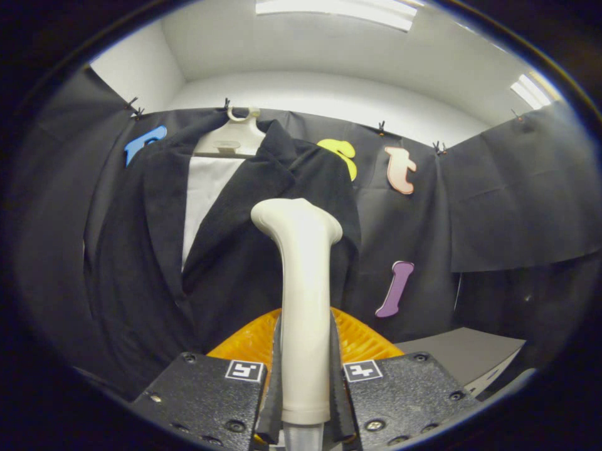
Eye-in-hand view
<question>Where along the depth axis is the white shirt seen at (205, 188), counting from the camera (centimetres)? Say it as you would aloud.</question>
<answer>twenty-five centimetres</answer>
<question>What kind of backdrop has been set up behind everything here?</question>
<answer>Dark fabric is clipped up like a curtain around the space, with pale walls and a ceiling above it.</answer>
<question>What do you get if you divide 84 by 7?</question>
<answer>It's 12.</answer>
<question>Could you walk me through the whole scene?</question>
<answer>A gripper with orange pads holds up a cream-coloured tool with a long handle and a wider head. Behind it, a dark jacket with white showing at the front hangs on a pale hanger against dark fabric. Several colourful letter-like shapes are fixed to the fabric, and bright lights shine from the ceiling.</answer>
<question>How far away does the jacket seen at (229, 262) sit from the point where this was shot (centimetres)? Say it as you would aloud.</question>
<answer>twenty-two centimetres</answer>
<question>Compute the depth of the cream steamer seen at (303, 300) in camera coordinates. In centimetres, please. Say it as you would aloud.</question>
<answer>eleven centimetres</answer>
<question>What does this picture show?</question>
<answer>It shows a gripper holding a cream-coloured tool in front of a dark jacket on a hanger, with colourful shapes on the dark fabric behind.</answer>
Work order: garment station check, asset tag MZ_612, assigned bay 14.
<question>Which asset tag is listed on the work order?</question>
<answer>The asset tag listed is MZ_612.</answer>
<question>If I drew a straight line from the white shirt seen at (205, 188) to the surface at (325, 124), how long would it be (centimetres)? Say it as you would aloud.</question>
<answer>ninety-two centimetres</answer>
